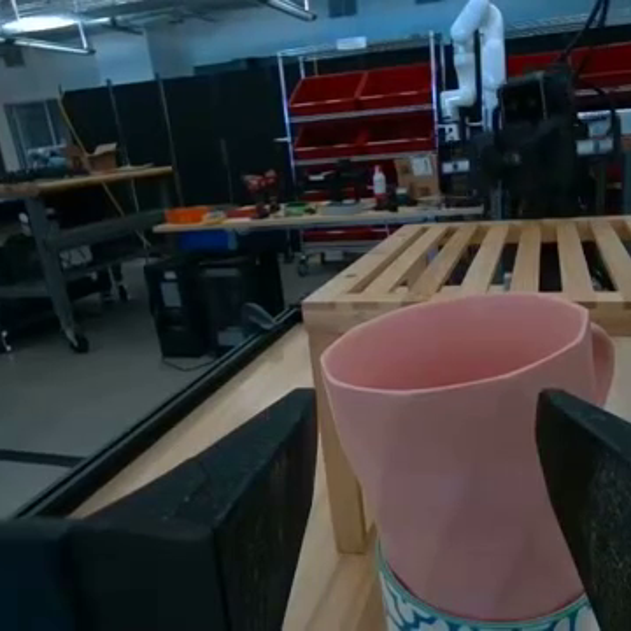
Quick sanity check: is the pink mug seen at 461,446 closer than 0.021 m to the end effector tips?
No
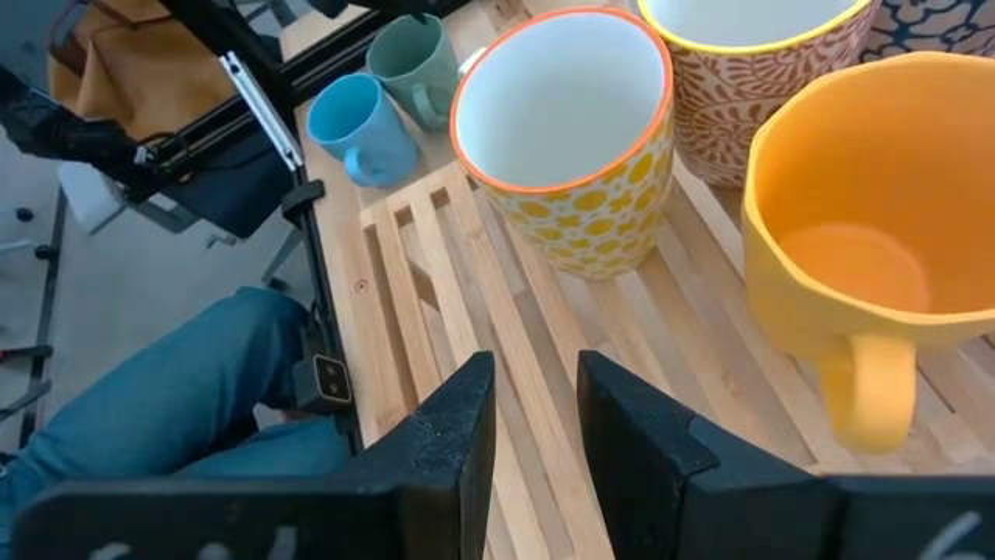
Quick sanity check: is the orange mug seen at 871,234 closer than 0.13 m to the end effector tips?
No
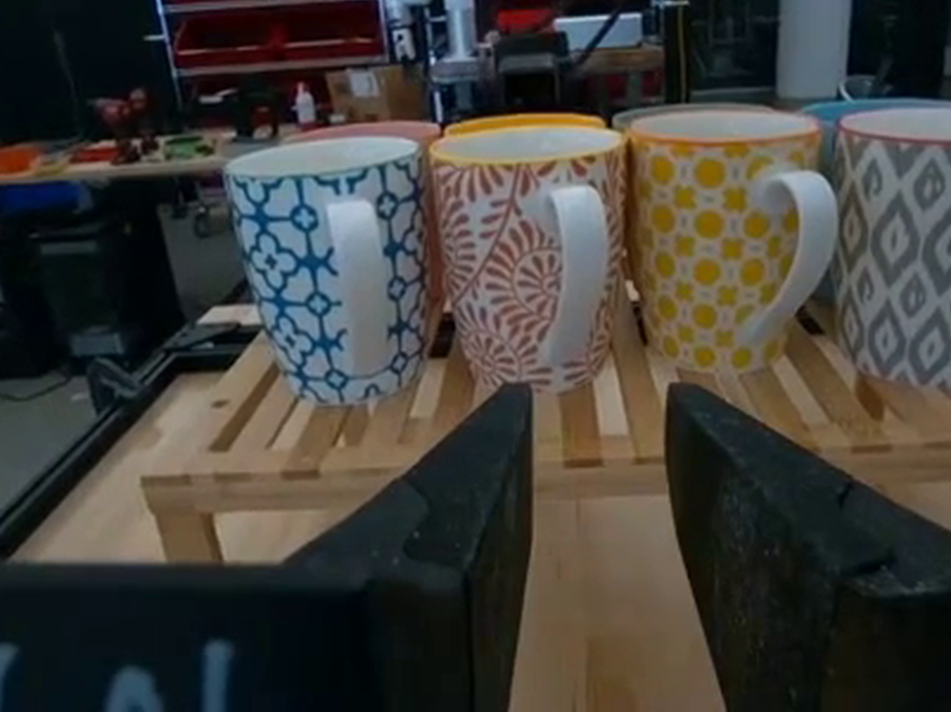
Quick sanity check: is the patterned white mugs seen at 534,248 closer than 0.3 m to the end effector tips?
Yes
